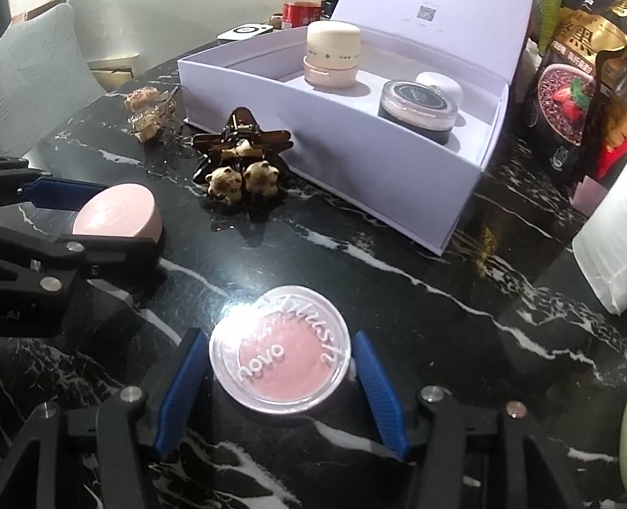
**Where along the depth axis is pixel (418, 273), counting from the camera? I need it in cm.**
It's about 15.5cm away.

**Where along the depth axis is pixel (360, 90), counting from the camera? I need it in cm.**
It's about 28.2cm away.

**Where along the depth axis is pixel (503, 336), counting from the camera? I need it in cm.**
It's about 13.6cm away.

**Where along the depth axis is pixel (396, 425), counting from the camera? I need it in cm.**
It's about 6.7cm away.

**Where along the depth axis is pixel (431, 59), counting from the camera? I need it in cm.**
It's about 26.7cm away.

